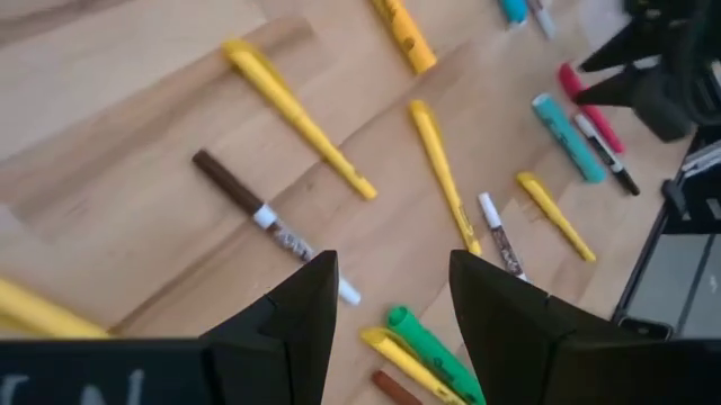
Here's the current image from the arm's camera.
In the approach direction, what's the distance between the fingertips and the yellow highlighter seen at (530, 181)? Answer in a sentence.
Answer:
The gripper's remaining advance to be level with the yellow highlighter seen at (530, 181) is 9.2in.
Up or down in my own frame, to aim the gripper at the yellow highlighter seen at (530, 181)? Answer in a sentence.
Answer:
To aim directly at the yellow highlighter seen at (530, 181), the end effector must shift, in its own frame, down.
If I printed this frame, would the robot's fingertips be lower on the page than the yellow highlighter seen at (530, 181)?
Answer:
Yes.
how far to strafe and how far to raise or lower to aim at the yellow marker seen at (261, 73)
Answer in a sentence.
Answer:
For a straight-on approach to the yellow marker seen at (261, 73), shift the end effector 2.9in left and 2.2in up.
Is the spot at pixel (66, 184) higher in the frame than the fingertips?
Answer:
Yes.
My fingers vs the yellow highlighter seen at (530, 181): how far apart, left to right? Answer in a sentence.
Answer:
The arm's lateral step to align the jaws with the yellow highlighter seen at (530, 181) is 5.8in right.
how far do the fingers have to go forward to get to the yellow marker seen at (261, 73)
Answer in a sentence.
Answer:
Ignoring sideways offset, the yellow marker seen at (261, 73) is ahead of the fingertips along the gripper's pointing direction by 5.6in.
